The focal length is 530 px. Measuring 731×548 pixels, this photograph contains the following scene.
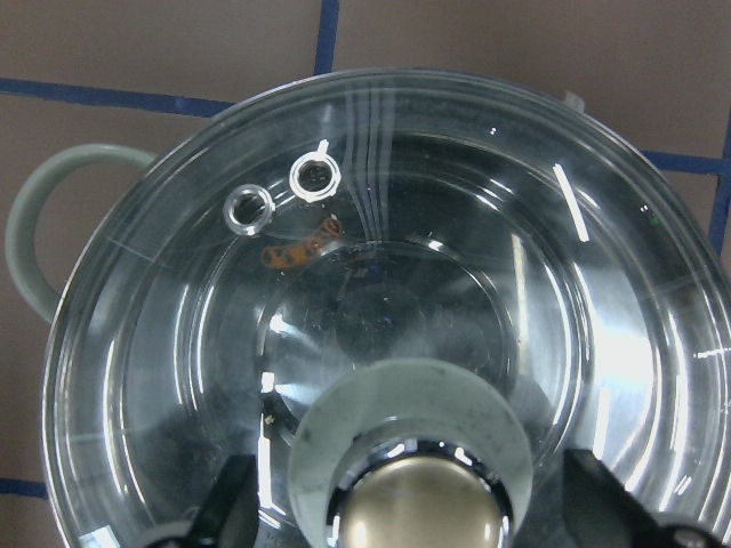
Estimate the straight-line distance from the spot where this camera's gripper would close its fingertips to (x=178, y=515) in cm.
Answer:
10.4

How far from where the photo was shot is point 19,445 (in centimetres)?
32.3

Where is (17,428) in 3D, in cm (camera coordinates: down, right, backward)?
(9.4, -21.4, -32.2)

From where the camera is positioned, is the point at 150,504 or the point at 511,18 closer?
the point at 150,504

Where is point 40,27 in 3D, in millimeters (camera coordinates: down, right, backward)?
(-140, -186, -299)

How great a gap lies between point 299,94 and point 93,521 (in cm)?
16.2

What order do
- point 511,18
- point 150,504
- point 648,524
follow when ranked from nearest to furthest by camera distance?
point 648,524, point 150,504, point 511,18

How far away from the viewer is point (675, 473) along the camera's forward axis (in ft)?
0.638

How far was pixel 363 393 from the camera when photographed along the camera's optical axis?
0.148m

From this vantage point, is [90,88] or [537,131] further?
[90,88]

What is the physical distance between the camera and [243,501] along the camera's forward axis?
13.0 cm

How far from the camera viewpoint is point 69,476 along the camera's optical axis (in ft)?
0.594

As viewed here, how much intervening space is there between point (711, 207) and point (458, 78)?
0.224m

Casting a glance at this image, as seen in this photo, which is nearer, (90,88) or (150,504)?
(150,504)

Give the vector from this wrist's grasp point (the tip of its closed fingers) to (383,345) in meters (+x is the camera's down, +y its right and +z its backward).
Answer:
(-0.024, -0.005, -0.090)

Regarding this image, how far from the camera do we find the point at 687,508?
19.2cm

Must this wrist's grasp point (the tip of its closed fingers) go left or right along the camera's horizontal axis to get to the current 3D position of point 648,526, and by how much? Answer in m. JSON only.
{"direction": "right", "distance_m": 0.046}

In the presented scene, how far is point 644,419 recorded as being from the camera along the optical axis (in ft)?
0.668

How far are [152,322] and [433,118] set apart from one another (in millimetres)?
126

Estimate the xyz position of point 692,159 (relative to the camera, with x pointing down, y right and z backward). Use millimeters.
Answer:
(-67, 190, -310)

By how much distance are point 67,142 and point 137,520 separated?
0.717 ft

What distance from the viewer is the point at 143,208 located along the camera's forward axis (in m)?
0.178

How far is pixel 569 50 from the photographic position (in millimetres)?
303

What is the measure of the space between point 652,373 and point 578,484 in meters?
0.084

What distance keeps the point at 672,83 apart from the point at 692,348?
0.628ft

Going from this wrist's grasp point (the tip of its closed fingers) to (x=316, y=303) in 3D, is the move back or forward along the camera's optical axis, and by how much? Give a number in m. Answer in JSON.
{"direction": "forward", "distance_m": 0.082}

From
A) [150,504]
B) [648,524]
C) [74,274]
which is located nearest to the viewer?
[648,524]
